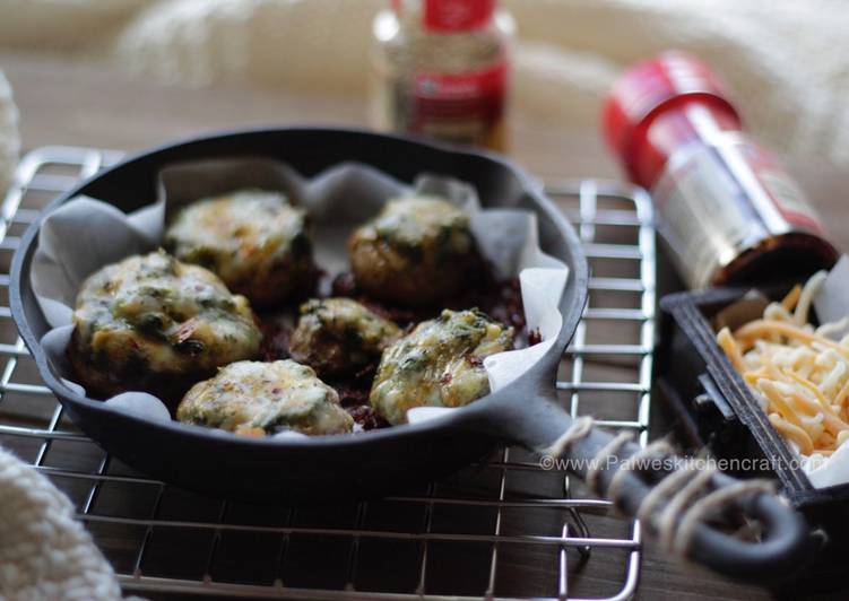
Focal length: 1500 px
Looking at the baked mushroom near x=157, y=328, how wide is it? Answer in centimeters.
5.3
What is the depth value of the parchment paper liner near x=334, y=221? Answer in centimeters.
53.7
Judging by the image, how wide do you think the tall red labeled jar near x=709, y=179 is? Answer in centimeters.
4.3
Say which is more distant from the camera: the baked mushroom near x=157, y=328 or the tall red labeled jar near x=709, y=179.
tall red labeled jar
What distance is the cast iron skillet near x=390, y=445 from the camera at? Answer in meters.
0.397
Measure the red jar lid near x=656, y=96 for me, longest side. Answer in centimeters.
4.5
